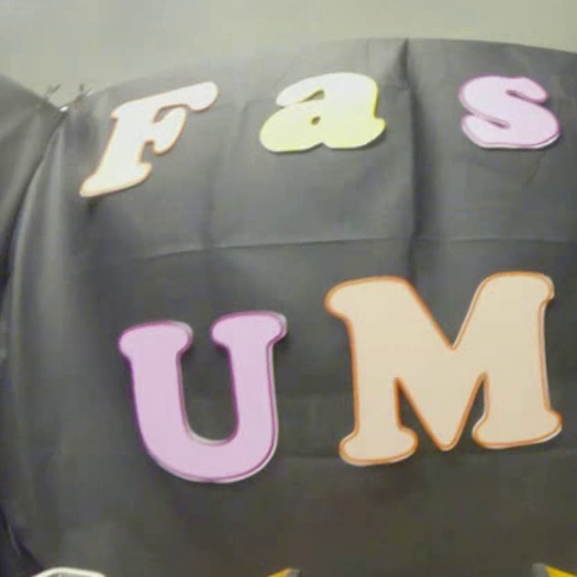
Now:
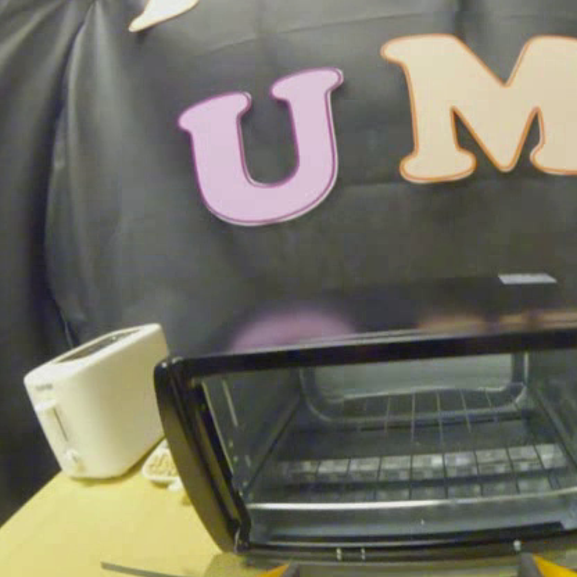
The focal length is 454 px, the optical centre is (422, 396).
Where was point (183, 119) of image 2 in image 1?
[124, 342]
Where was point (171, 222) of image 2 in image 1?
[111, 452]
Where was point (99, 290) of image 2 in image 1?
[41, 508]
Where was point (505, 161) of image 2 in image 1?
[447, 439]
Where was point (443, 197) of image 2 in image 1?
[383, 475]
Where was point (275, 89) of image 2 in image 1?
[215, 330]
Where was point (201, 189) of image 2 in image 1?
[141, 430]
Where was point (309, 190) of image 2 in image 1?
[249, 457]
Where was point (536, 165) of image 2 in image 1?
[478, 441]
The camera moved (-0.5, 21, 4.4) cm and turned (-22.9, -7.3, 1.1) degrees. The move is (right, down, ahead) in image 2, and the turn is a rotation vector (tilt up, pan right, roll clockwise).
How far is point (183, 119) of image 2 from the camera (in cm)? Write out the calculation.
Match in image 1: (124, 342)
Lens distortion: too large to triangulate
Depth ≈ 57.3 cm
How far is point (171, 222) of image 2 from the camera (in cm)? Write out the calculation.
Match in image 1: (111, 452)
Lens distortion: too large to triangulate
Depth ≈ 66.4 cm
